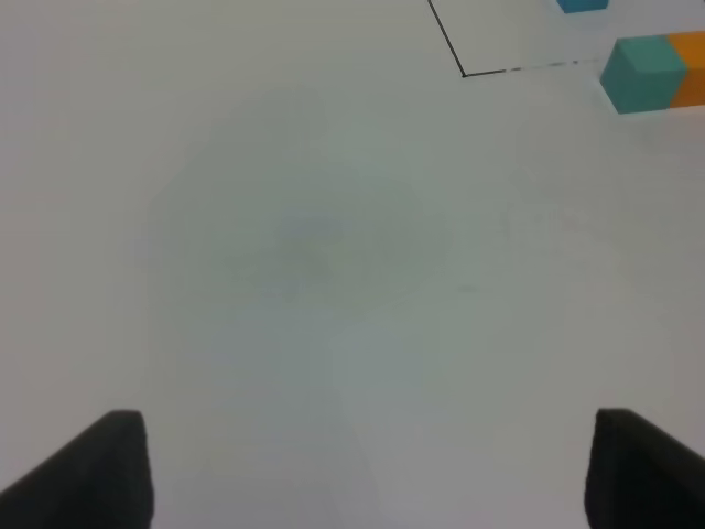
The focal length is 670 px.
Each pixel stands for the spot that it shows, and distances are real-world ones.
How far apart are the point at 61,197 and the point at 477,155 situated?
11.36 inches

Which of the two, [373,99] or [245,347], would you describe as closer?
[245,347]

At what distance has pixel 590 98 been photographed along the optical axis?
0.537m

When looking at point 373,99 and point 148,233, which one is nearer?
point 148,233

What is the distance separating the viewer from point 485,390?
38.1 centimetres

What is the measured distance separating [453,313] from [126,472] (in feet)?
1.066

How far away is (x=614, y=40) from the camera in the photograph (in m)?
0.583

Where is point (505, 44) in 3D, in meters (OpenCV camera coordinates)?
(0.124, -0.190, 0.570)

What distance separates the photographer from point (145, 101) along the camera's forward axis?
0.500 metres

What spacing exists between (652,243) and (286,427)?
275mm

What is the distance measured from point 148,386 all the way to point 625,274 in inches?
11.91

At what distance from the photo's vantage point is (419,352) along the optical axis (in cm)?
39.3

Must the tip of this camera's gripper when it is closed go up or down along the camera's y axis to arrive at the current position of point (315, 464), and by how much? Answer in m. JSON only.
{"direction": "down", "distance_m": 0.072}

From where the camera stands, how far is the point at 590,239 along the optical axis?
0.452 meters

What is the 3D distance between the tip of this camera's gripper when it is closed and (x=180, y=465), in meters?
0.036

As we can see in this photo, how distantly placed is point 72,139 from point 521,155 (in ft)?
1.056

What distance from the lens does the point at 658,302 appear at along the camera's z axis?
42.6cm

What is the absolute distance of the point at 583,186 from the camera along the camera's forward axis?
1.576 feet

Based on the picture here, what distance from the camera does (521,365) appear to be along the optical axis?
1.288ft

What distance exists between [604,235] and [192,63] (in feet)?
1.105

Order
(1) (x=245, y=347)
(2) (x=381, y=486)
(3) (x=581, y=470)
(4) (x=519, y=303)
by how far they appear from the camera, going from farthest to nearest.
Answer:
(4) (x=519, y=303) → (1) (x=245, y=347) → (2) (x=381, y=486) → (3) (x=581, y=470)

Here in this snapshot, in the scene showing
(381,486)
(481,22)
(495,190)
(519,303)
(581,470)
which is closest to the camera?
(581,470)

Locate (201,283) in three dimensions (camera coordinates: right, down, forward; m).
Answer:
(-0.097, 0.009, 0.410)

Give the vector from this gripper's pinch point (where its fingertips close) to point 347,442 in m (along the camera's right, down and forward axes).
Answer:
(-0.009, 0.063, 0.234)

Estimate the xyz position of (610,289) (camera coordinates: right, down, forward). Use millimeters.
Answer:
(161, 13, 429)

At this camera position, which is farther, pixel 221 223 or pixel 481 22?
pixel 481 22

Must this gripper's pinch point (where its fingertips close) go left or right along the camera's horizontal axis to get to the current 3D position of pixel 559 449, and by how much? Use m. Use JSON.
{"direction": "right", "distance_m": 0.030}
